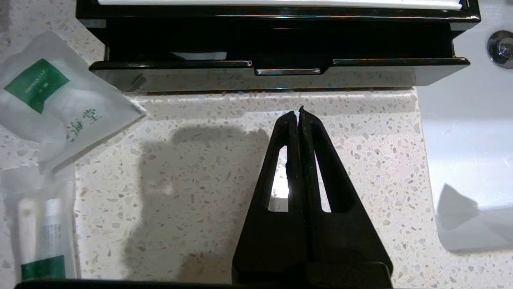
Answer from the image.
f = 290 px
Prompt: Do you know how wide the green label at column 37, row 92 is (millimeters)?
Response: 28

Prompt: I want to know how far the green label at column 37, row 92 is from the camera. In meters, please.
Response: 0.181

